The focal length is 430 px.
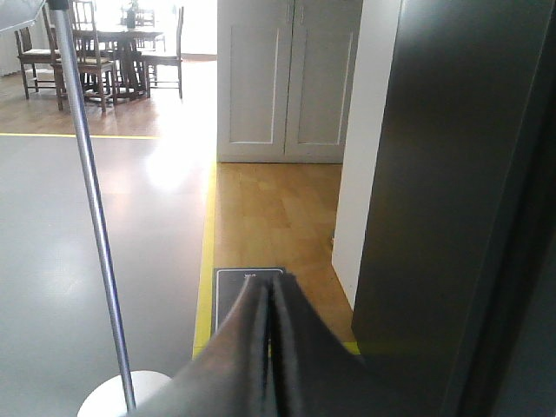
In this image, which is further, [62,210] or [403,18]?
[62,210]

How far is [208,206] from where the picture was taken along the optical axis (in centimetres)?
245.1

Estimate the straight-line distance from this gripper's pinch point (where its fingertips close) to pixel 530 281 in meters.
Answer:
0.256

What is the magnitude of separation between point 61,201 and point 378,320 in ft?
6.394

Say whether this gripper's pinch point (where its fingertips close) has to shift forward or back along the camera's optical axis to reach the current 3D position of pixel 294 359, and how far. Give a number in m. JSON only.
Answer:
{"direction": "back", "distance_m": 0.046}

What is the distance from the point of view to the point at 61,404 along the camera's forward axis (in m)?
1.208

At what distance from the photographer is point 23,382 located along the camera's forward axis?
4.173 ft

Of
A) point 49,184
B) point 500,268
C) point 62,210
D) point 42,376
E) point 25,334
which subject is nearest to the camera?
point 500,268

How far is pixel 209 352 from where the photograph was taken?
79mm

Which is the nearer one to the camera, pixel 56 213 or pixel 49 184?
pixel 56 213

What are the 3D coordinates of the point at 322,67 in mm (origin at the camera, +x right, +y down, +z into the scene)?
(371, -848, 2951)

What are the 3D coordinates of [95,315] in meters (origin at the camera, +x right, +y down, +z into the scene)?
(-0.624, 0.452, 1.561)

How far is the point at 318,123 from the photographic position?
3.122 metres

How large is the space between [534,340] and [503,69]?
1.716 feet

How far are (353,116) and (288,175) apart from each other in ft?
4.394

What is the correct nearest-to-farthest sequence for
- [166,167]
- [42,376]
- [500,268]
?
[500,268]
[42,376]
[166,167]

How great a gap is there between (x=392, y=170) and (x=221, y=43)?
2.034m

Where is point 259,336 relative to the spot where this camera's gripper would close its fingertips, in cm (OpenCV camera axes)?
(-0.2, -0.2, -3.7)

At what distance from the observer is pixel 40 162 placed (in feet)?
10.076

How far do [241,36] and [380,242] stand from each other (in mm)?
2046

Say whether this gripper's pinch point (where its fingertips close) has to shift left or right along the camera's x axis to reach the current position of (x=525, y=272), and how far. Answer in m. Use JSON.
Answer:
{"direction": "right", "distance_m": 0.179}

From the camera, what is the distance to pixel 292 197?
8.533ft

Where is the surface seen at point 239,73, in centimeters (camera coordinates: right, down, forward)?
(-20.0, -80.2, 293.2)

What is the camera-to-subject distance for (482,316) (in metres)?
0.341

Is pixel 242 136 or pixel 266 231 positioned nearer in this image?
pixel 266 231

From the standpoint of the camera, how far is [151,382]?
4.056ft

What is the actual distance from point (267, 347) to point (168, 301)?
1659 mm
